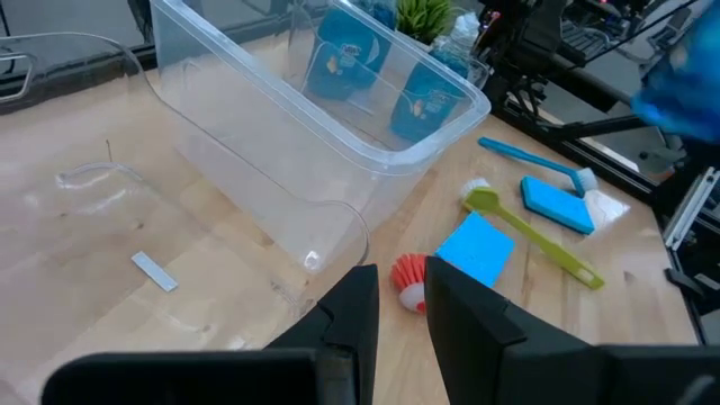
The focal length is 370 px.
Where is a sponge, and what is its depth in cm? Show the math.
Pixel: (476, 249)
Endpoints: (453, 232), (504, 263)
Span in pixels = √((504 − 453)² + (263 − 232)²) = 60 px
Physical span ≈ 6.2 cm
Depth = focal length × physical span ÷ span in pixels = 370 × 6.2 ÷ 60 = 38.2 cm
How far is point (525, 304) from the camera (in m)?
0.376
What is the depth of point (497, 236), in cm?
41.2
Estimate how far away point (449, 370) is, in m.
0.083
